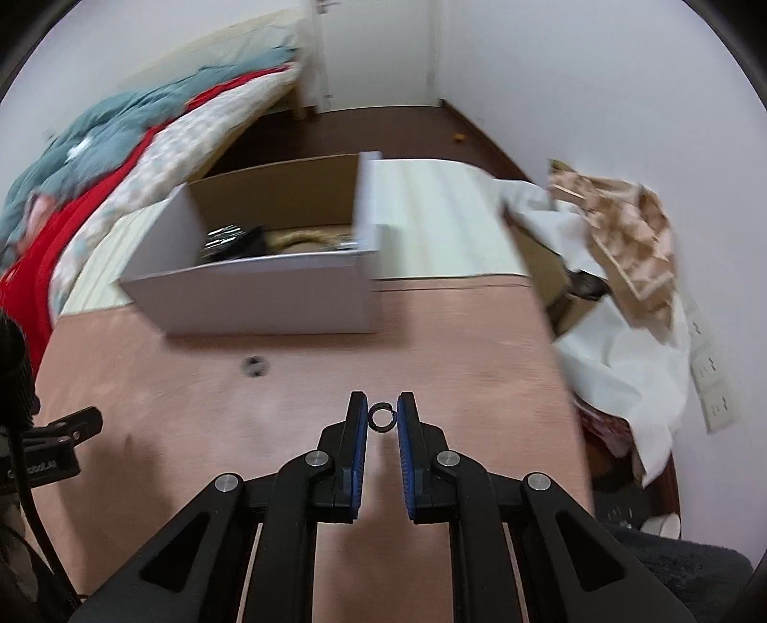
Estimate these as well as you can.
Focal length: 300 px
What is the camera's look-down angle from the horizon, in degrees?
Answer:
54
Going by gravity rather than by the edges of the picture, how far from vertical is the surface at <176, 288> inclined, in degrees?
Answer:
1
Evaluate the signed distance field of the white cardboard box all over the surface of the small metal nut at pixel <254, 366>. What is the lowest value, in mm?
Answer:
15
